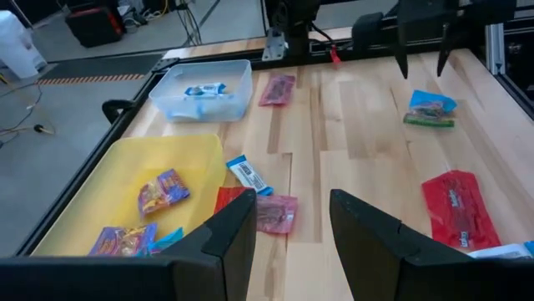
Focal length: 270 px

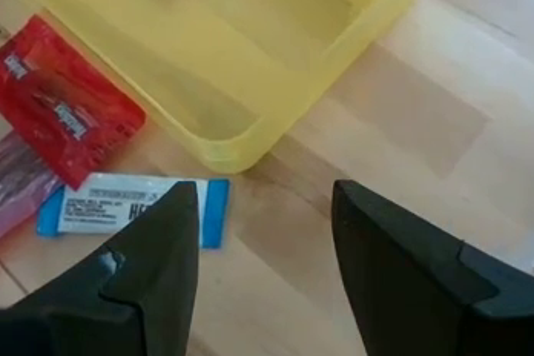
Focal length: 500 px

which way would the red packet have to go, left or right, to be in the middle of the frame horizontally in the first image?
Left
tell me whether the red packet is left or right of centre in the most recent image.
Left
